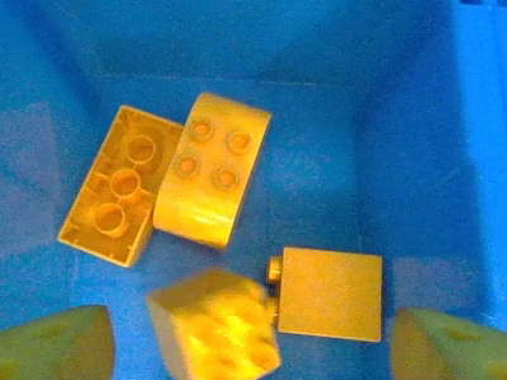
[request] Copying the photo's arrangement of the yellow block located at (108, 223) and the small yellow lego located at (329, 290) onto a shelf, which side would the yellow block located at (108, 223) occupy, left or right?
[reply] Left.
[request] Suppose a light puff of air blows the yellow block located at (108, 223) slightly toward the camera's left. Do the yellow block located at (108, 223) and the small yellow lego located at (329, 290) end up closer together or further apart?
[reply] Further apart.
